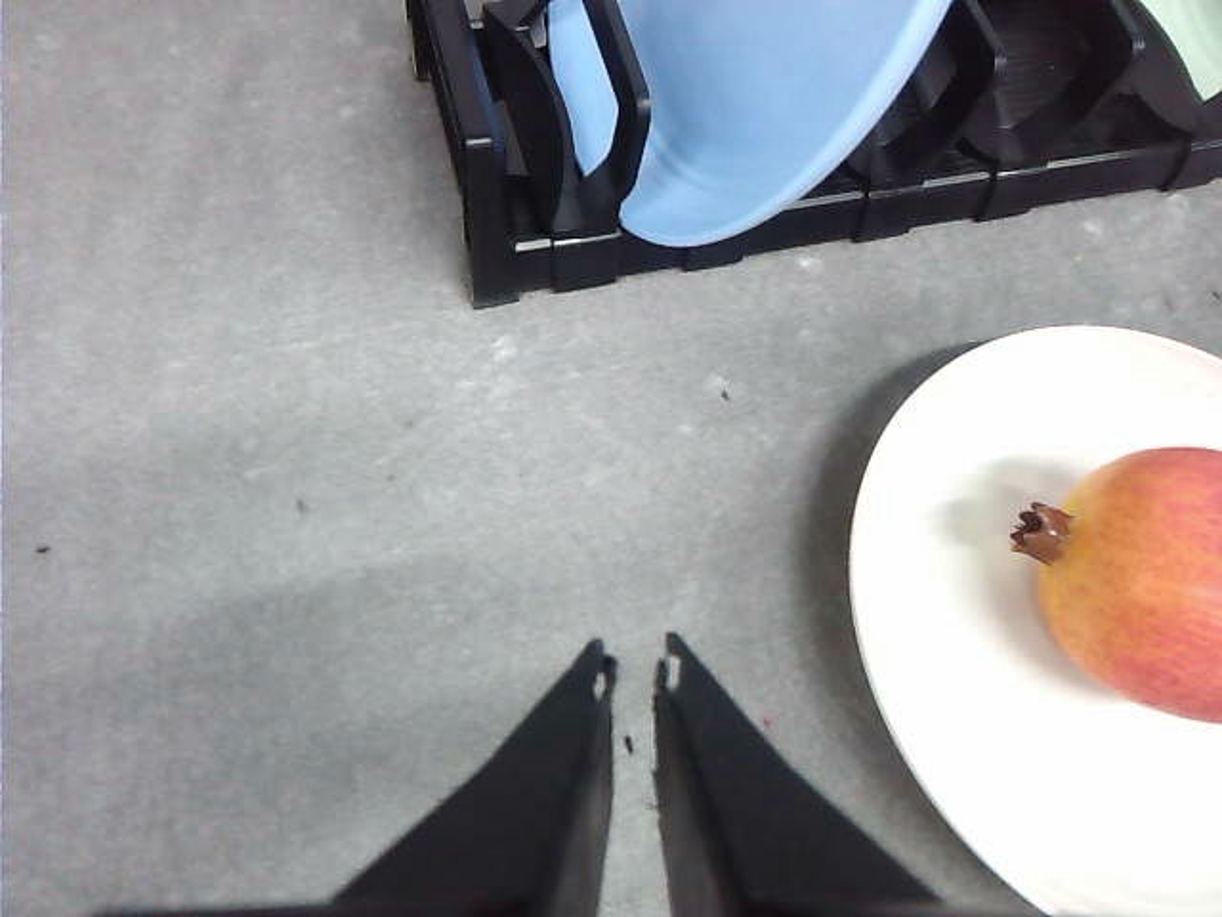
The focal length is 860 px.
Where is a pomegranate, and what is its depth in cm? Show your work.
Pixel: (1131, 549)
Opposite edges: (1116, 461), (1116, 688)
Apparent span = 688 − 461 = 227 px
True span ≈ 6.5 cm
Distance = focal length × true span ÷ apparent span = 860 × 6.5 ÷ 227 = 24.6 cm
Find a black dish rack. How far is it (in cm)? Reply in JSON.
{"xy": [1028, 123], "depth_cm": 34.6}
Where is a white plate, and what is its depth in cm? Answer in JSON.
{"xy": [1079, 791], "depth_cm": 26.7}
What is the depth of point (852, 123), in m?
0.221
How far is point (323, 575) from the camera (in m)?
0.266
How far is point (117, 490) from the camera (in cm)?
26.8
